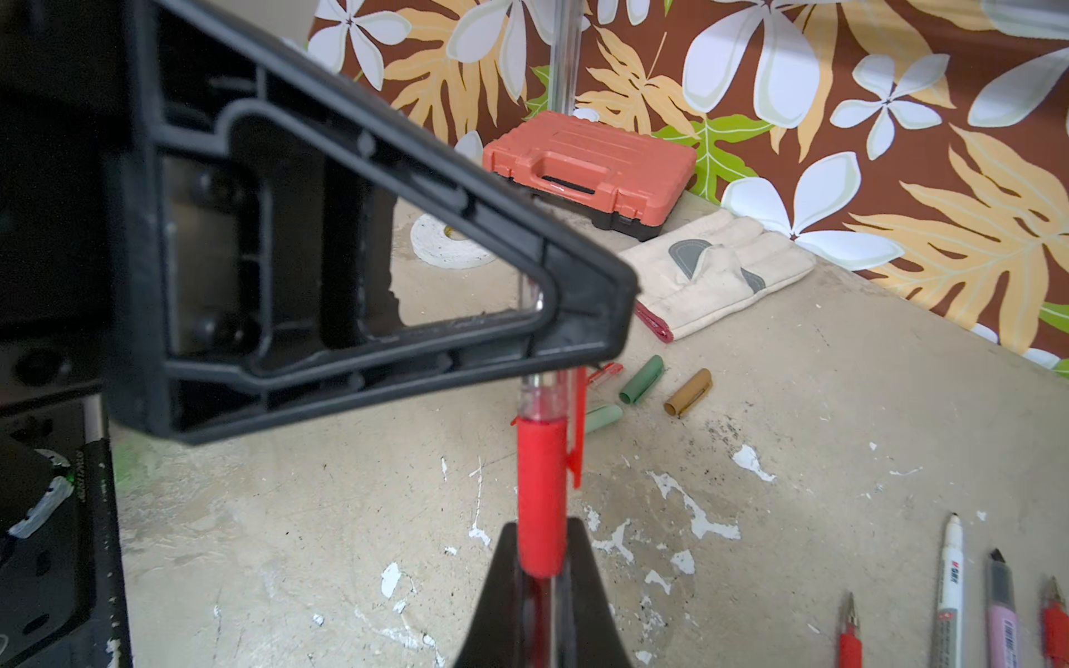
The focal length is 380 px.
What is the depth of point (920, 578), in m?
0.247
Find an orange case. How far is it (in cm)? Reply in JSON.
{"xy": [621, 172], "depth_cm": 48.2}
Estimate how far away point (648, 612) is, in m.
0.230
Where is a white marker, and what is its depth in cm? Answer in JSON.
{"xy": [948, 608], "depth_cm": 22.9}
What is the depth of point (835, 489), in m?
0.284
